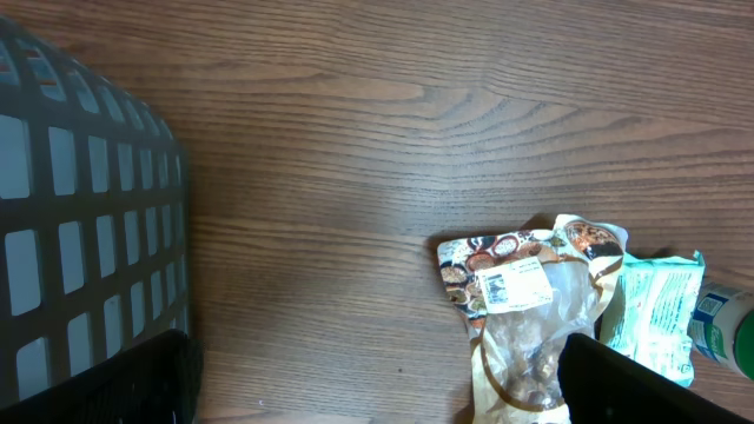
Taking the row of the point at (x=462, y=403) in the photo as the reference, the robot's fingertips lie above it.
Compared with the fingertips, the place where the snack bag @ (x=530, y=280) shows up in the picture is higher.
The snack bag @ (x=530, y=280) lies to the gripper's right.
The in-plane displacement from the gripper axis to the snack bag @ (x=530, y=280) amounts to 11.5 cm right and 10.0 cm down.
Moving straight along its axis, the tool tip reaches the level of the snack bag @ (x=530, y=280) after 16.6 cm.
